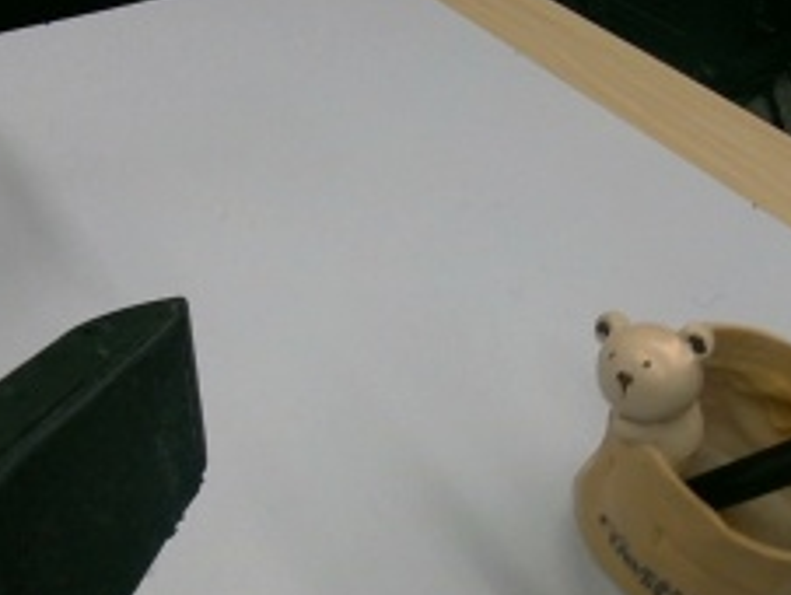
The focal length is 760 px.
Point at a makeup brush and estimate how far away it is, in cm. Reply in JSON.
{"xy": [775, 467], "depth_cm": 21.8}
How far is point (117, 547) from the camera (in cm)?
7.0
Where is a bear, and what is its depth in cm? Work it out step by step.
Location: (649, 358)
Opposite edges: (599, 386), (697, 397)
Span in the image = √((697 − 599)² + (397 − 386)²) = 99 px
Actual span ≈ 2.4 cm
Depth = focal length × actual span ÷ span in the image = 760 × 2.4 ÷ 99 = 18.4 cm
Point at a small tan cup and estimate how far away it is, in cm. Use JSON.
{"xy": [729, 572], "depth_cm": 19.1}
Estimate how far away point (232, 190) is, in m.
0.391
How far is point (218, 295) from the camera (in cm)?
33.7
